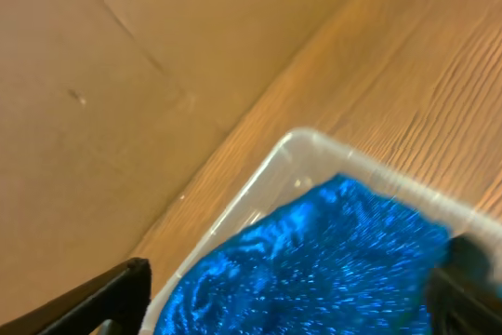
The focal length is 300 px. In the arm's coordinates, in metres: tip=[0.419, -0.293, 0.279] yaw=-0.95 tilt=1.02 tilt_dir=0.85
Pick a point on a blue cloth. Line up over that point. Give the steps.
Blue cloth: at (319, 273)
Spot straight below the gripper: (353, 310)
Offset right in the picture ≈ -0.021 m
Offset up in the picture ≈ 0.025 m
Picture right, in the arm's axes = (cos(yaw), sin(yaw)) = (cos(-0.95), sin(-0.95)) = (0.582, -0.813)
Picture up, in the arm's axes = (-sin(yaw), cos(yaw)) = (0.813, 0.582)
Move = offset right × picture right + offset up × picture up = -0.021 × (0.582, -0.813) + 0.025 × (0.813, 0.582) = (0.008, 0.032) m
Goal = tip + move = (0.419, -0.293) + (0.008, 0.032) = (0.427, -0.261) m
Length of the move = √(0.008² + 0.032²) = 0.033 m
Lined up before moving (within 0.02 m)? 0.033 ≥ 0.02, so no
